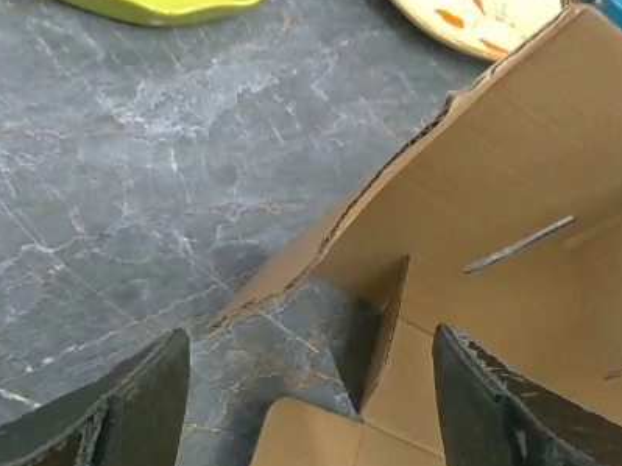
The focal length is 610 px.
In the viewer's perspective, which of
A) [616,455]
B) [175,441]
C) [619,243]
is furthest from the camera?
[619,243]

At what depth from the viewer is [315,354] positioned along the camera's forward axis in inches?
11.10

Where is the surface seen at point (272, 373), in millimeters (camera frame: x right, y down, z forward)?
(-17, 62, 268)

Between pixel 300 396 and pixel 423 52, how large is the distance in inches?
9.97

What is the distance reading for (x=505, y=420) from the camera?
91 millimetres

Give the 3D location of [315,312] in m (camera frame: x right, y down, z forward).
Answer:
(0.002, 0.038, 0.291)

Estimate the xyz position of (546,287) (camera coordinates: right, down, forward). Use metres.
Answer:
(0.099, 0.023, 0.255)

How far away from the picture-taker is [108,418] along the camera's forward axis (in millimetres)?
92

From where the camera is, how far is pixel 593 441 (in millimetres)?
79

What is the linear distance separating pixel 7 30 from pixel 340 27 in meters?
0.191

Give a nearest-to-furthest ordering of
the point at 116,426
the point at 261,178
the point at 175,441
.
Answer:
the point at 116,426 < the point at 175,441 < the point at 261,178

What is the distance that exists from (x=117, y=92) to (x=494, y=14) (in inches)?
11.74

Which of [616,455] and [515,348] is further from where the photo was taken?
[515,348]

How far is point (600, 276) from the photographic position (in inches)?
7.82

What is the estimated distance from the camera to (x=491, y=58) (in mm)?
408

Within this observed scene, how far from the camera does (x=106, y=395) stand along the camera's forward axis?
0.326ft

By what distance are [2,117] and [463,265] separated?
0.668 ft

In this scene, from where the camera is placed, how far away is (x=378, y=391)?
0.289 metres

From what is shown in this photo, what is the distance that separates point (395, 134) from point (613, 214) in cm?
17.7

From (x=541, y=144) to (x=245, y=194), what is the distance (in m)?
0.151

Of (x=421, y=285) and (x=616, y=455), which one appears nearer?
(x=616, y=455)

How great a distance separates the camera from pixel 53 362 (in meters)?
0.227

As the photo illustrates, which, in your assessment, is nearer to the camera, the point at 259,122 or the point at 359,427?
the point at 359,427
